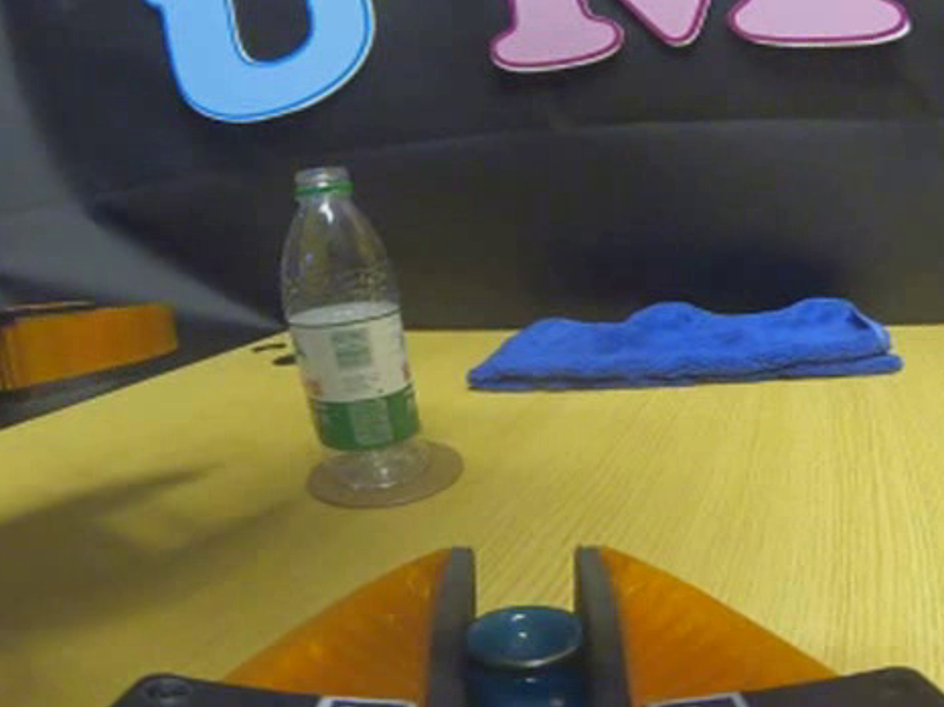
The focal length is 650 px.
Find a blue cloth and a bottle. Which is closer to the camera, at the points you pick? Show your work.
Blue cloth: at (673, 343), depth ~ 55.0 cm
Bottle: at (341, 292), depth ~ 34.6 cm
Comparison: 34.6 < 55.0
Answer: bottle
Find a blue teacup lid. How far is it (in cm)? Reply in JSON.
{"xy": [521, 637], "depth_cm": 10.3}
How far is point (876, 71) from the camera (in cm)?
45.8
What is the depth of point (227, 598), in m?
0.270
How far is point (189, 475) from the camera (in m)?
0.420
